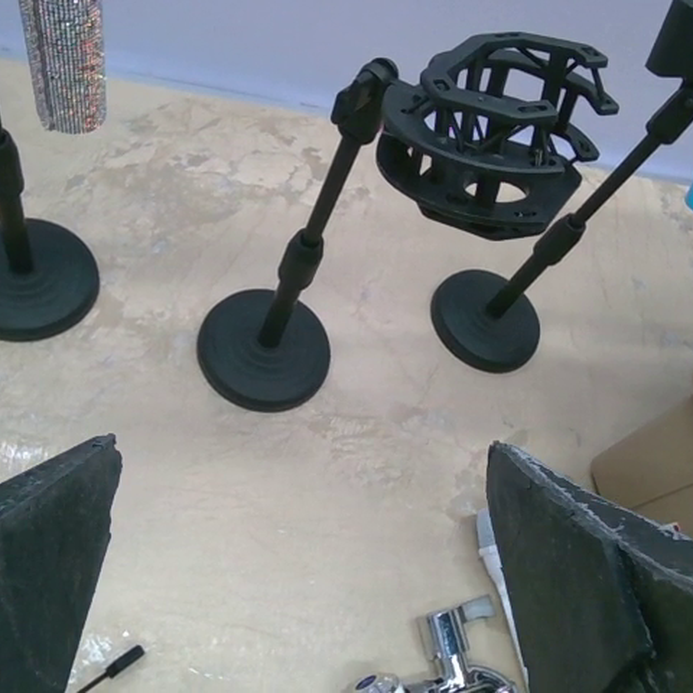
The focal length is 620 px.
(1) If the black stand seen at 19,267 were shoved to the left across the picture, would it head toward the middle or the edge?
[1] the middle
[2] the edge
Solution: [2]
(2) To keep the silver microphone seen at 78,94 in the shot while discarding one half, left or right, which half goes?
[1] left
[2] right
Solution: [2]
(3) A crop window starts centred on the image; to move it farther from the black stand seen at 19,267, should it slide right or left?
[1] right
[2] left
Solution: [1]
